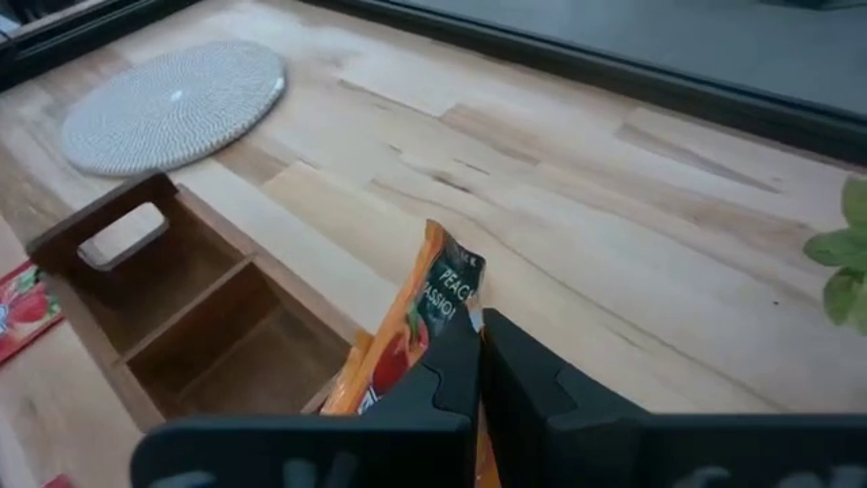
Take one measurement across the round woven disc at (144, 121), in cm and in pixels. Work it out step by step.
Actual size: about 19.0 cm
Edges: (65, 153), (282, 66)
Apparent size = sqrt((282 - 65)^2 + (153 - 66)^2) = 234 px
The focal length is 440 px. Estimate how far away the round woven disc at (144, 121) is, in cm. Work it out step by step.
Distance = focal length * actual size / apparent size = 440 * 19.0 / 234 = 35.7 cm
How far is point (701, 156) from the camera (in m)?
0.278
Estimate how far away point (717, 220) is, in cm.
24.6
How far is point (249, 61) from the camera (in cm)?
41.6
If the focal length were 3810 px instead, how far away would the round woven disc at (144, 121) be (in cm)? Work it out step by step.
Distance = focal length * actual size / apparent size = 3810 * 19.0 / 234 = 309.4 cm
